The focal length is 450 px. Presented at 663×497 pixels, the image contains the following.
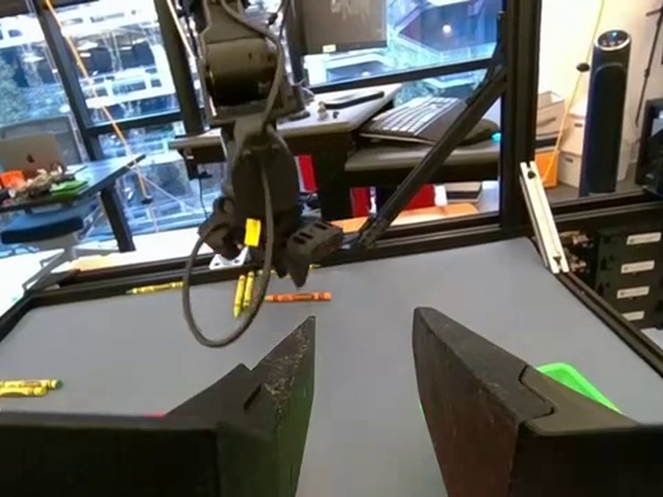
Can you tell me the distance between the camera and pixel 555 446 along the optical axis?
0.170 feet

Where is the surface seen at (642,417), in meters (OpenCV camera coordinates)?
(0.236, 0.129, 0.345)

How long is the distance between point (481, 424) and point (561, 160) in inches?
133.54

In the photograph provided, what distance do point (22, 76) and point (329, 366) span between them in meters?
3.52

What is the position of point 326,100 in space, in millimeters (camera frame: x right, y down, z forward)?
(-14, -390, 1178)

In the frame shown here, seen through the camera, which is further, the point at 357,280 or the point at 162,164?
the point at 162,164

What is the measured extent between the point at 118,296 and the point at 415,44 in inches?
123.43

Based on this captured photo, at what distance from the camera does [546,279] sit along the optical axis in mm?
538

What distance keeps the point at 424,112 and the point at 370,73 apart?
91.99 inches

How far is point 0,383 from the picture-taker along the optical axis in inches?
18.95

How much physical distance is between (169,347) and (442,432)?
18.99 inches

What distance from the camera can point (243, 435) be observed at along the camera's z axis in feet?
0.15

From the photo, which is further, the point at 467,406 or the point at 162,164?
the point at 162,164

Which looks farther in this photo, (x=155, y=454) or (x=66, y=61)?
(x=66, y=61)

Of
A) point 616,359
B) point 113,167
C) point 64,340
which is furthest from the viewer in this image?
point 113,167

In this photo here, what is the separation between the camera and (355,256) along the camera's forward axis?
0.64 m

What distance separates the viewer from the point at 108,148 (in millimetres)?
3212

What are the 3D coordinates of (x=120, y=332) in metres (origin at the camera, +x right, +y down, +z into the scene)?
(-0.268, 0.106, 0.554)

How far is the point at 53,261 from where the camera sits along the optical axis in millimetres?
2963

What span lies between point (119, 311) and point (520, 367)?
625 mm

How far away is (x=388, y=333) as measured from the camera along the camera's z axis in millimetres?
481

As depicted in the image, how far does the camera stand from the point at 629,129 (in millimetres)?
2874

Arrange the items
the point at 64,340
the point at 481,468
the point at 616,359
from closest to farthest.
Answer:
the point at 481,468 < the point at 616,359 < the point at 64,340
